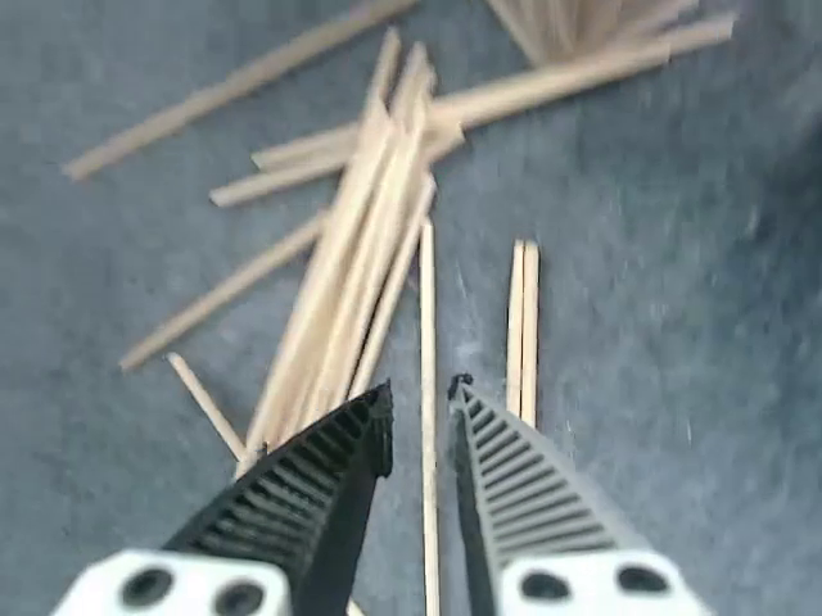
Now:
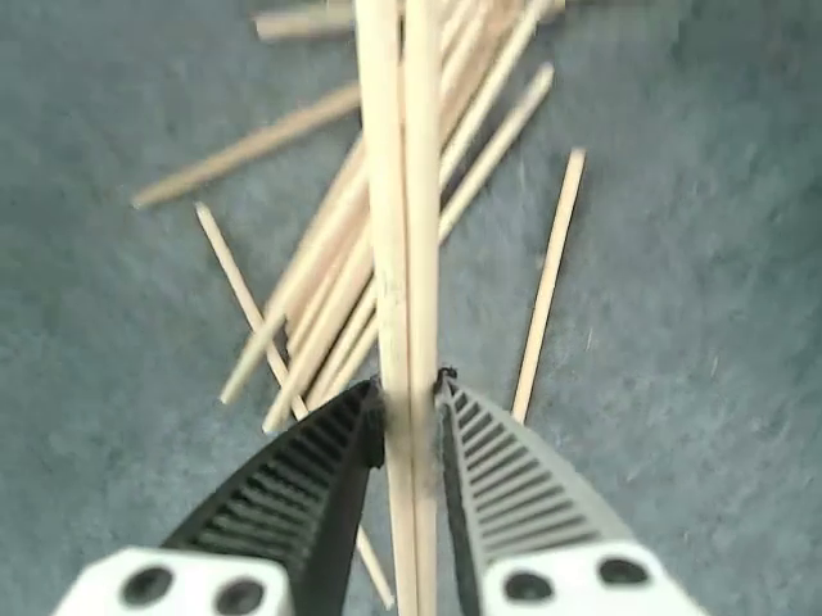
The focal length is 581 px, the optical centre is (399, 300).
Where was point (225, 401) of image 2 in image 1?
hidden
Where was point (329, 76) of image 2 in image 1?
[279, 228]
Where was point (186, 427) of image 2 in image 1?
hidden
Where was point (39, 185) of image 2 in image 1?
[37, 361]
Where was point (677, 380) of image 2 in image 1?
[654, 454]
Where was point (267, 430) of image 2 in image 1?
hidden
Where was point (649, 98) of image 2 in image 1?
[561, 194]
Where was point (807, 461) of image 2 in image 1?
[813, 515]
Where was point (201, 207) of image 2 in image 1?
[175, 356]
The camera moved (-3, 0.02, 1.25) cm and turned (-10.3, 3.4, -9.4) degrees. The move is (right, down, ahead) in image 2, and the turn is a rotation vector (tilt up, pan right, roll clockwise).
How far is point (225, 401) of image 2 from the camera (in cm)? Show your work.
Match in image 1: hidden, so can't triangulate
Depth by eye ~ 26.0 cm
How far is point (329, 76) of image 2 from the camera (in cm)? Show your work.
Match in image 1: (279, 228)
Lens distortion: small
Without the rotation = (279, 228) rotated by (10.3, -3.4, 9.4) degrees = (260, 94)
Disparity in x = 260 - 329 = -69 px
Pixels from centre = 260 - 399 = -139 px
Depth = (focal length * move right - pixels from centre * move ahead) / disparity = (581 * (-3) - (-139) * 1.25) / (-69) = (-1743 - (-173.75)) / (-69) = -1569.25 / (-69) = 22.7 cm
